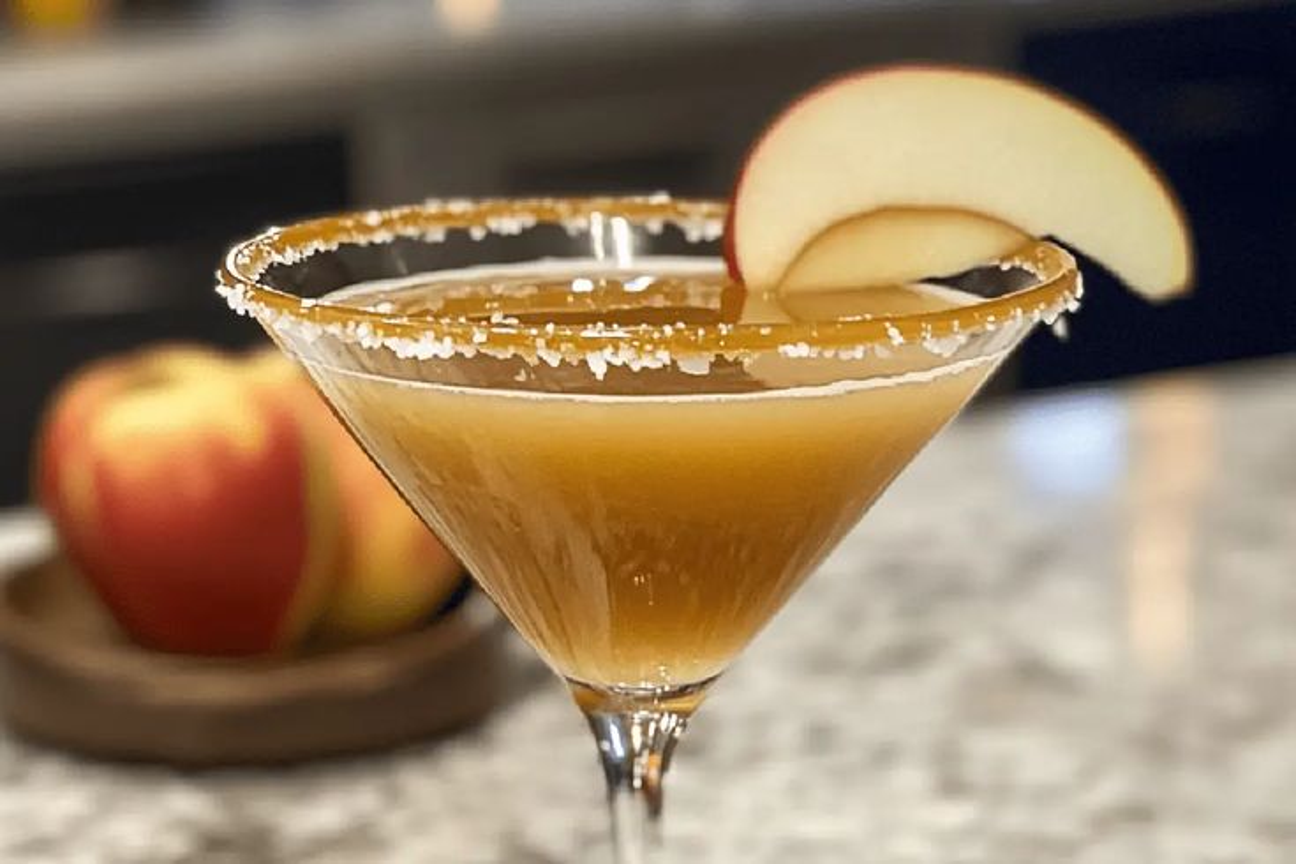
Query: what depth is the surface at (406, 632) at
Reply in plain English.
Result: The distance from the camera to the surface at (406, 632) is 21.2 in.
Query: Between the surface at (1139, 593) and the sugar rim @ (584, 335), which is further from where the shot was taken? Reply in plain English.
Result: Depth comparison of the sugar rim @ (584, 335) and the surface at (1139, 593): the farther is the surface at (1139, 593).
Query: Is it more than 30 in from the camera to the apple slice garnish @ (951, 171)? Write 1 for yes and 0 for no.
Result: 0
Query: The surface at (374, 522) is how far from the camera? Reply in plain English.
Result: Looking through the camera, the surface at (374, 522) is about 21.1 in away.
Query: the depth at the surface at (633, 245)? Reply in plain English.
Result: Relative to the camera, the surface at (633, 245) sits at a depth of 17.9 in.
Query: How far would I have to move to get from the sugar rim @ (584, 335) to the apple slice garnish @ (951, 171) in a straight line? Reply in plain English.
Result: As the crow flies, the sugar rim @ (584, 335) to the apple slice garnish @ (951, 171) is 2.8 in.
